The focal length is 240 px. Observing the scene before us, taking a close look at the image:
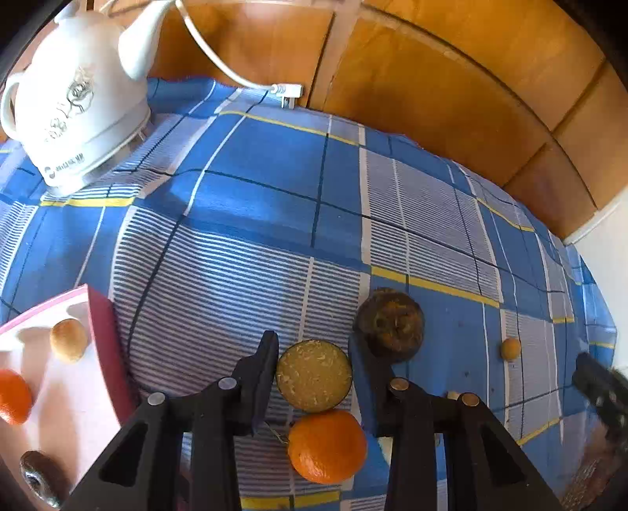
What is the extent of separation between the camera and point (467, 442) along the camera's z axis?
0.046 meters

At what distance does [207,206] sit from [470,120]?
368 millimetres

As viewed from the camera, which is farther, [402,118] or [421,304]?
[402,118]

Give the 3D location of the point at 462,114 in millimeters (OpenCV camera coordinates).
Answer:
(218, -231, 240)

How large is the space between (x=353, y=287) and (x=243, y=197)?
4.01 inches

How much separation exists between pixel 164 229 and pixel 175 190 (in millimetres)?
39

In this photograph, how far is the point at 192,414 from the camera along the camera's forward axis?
6.5cm

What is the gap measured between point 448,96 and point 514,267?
9.75 inches

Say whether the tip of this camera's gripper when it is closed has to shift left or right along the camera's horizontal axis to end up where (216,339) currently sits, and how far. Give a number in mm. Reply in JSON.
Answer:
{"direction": "left", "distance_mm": 53}

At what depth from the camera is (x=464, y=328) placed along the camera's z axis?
175 millimetres

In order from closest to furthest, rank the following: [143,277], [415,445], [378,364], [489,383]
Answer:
[415,445], [378,364], [143,277], [489,383]

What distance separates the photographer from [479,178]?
0.304m

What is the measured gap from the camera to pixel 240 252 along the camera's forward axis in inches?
5.89

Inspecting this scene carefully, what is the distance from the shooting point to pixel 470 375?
0.517ft

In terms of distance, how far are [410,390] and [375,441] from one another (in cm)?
7.9

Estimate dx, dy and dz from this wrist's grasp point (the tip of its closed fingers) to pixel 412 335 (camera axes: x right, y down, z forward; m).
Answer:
(0.061, 0.002, 0.003)

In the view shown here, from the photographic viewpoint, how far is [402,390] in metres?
0.074

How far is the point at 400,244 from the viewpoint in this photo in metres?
0.191

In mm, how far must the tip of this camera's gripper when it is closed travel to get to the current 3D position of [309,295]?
30

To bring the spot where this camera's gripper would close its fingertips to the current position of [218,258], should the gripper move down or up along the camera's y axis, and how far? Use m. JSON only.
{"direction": "up", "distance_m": 0.044}

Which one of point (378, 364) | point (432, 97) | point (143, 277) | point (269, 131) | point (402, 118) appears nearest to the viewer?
point (378, 364)

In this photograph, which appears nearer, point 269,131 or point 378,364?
point 378,364

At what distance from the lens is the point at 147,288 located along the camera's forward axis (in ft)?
0.372

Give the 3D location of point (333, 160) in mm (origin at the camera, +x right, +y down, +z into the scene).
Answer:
(20, -109, 214)

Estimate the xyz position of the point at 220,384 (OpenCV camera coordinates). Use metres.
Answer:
(-0.032, 0.039, 0.075)

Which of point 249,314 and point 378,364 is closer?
point 378,364
